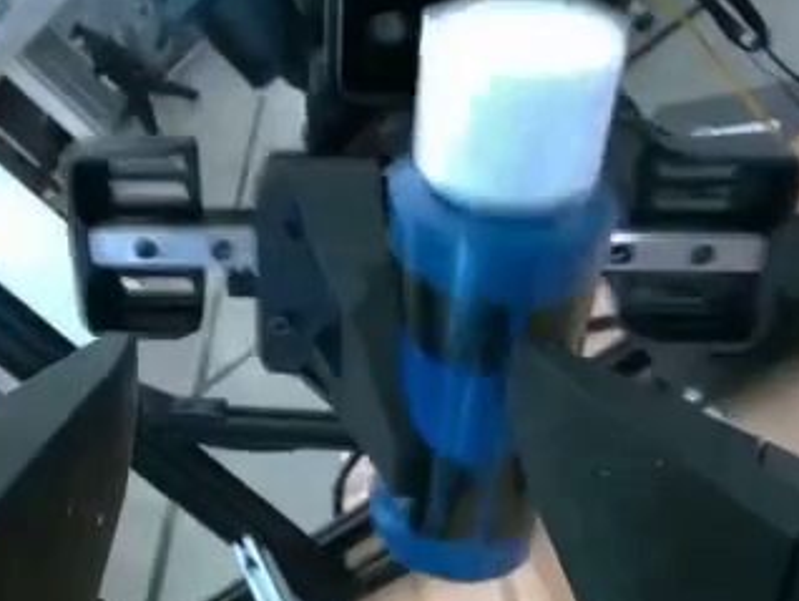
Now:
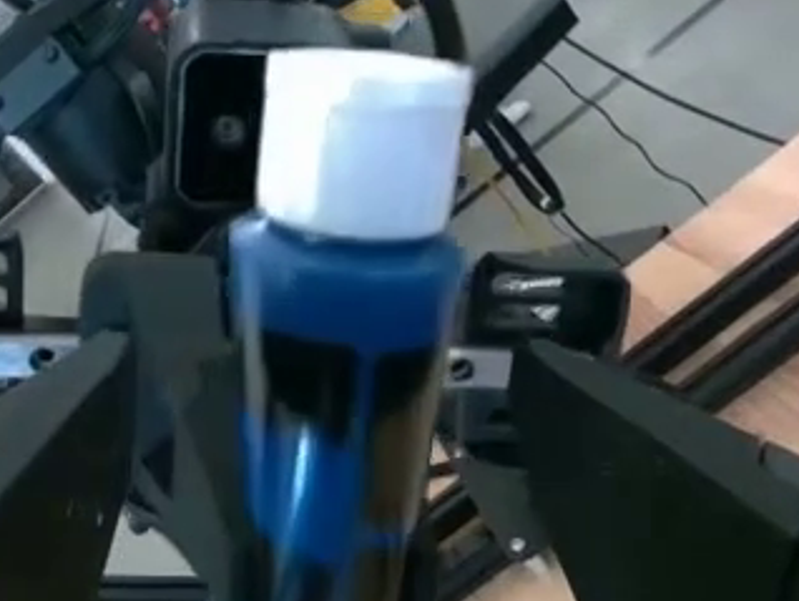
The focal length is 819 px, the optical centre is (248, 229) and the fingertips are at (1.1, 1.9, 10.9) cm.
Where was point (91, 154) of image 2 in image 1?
[253, 34]
